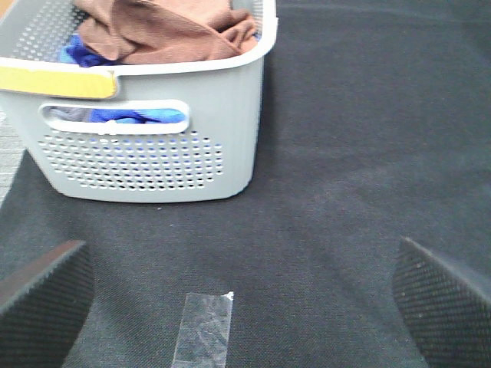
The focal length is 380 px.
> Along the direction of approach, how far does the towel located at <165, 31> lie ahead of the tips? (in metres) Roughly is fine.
0.39 metres from the fingertips.
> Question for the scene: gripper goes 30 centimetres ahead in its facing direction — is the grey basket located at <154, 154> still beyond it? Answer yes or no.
no
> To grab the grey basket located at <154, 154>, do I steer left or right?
Left, I think.
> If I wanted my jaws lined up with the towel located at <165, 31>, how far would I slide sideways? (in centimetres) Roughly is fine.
About 9 centimetres to the left.
